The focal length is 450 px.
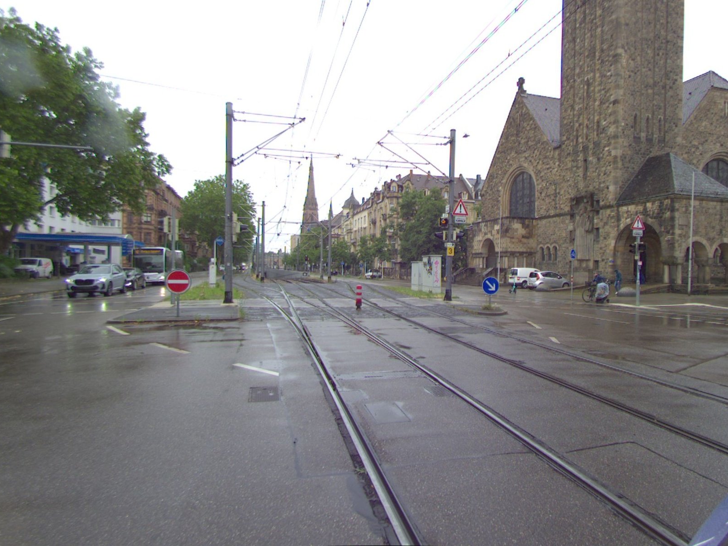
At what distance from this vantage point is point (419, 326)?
38.1 feet

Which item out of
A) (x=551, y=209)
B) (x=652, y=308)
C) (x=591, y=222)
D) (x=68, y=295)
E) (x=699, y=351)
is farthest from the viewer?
(x=551, y=209)

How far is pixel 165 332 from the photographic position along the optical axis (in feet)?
34.3

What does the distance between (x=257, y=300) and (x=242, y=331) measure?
882 cm

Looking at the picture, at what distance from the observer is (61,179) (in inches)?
1354

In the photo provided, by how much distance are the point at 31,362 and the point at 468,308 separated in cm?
1195

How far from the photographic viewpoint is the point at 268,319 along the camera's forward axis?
42.5 ft

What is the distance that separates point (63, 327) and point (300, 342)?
6.69 metres

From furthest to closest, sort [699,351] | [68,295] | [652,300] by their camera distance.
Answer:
[652,300]
[68,295]
[699,351]

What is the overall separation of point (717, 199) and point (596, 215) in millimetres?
8489

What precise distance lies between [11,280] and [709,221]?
167 feet

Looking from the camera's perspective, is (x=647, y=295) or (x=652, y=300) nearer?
(x=652, y=300)

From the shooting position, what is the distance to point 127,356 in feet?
25.7

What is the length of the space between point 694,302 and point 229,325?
24668mm

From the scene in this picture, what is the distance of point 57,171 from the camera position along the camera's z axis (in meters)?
34.3

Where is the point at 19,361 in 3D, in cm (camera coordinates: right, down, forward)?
(-557, 137, 758)

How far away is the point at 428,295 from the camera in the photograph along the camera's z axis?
22.7 metres

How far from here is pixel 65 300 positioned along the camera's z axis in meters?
21.8

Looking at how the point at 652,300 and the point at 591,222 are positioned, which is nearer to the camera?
the point at 652,300

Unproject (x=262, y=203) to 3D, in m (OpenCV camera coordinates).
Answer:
(-9.60, -6.45, 43.53)

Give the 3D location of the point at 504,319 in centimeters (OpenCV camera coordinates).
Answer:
(416, 131, 1313)

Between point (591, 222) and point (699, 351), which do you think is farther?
point (591, 222)

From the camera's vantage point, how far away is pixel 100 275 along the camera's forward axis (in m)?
24.0
